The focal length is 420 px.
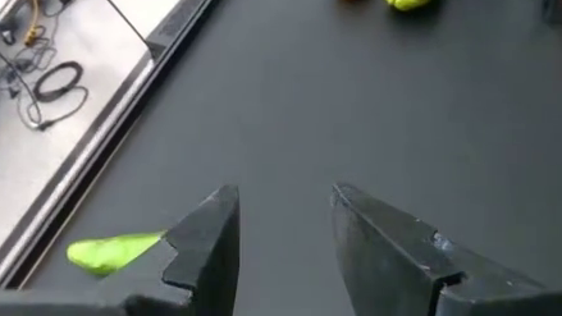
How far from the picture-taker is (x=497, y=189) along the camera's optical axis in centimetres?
41.0

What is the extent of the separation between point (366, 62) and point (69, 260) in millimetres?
428

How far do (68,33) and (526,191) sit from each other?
8.876 feet

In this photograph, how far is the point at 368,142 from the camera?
472 mm

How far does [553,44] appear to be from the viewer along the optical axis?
0.47m

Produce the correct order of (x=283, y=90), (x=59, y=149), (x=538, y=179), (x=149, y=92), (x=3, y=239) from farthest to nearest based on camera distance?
(x=59, y=149) > (x=3, y=239) > (x=149, y=92) > (x=283, y=90) > (x=538, y=179)

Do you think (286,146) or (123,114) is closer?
(286,146)

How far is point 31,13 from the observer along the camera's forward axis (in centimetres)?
269.8

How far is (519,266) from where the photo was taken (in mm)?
373

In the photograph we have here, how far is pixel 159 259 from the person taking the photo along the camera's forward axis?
0.217 ft

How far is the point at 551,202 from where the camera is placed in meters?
0.39

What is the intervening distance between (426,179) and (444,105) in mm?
95

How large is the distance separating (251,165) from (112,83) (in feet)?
5.97

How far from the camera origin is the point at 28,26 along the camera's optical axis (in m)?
2.62

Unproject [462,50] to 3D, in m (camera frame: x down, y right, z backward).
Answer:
(-0.128, 0.214, -0.504)

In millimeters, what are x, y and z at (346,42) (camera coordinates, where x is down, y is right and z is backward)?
(-156, 87, -560)

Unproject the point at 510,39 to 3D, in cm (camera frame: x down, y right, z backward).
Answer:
(-13.8, 26.3, -49.4)

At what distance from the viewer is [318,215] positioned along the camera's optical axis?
44.3 centimetres

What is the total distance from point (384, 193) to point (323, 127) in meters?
0.11

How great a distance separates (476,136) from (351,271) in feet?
1.31

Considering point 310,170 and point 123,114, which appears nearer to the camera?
point 310,170

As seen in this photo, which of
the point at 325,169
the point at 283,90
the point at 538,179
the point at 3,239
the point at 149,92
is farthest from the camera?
the point at 3,239
